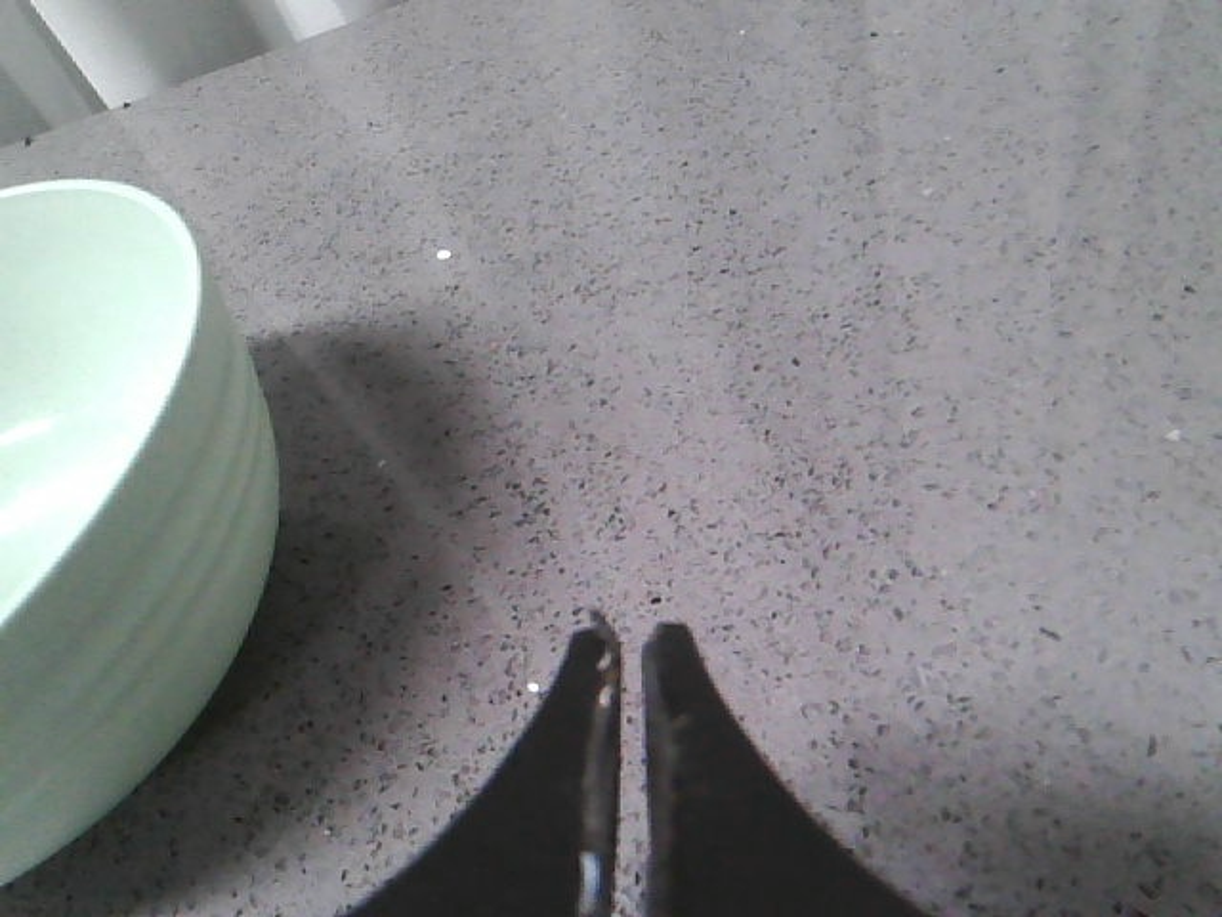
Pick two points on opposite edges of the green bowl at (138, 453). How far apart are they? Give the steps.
Actual span ≈ 14.1 cm
Opposite edges: (138, 190), (138, 780)
Span in pixels = 780 − 190 = 590 px
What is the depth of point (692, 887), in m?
0.064
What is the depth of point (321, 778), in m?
0.228
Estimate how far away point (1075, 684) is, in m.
0.195
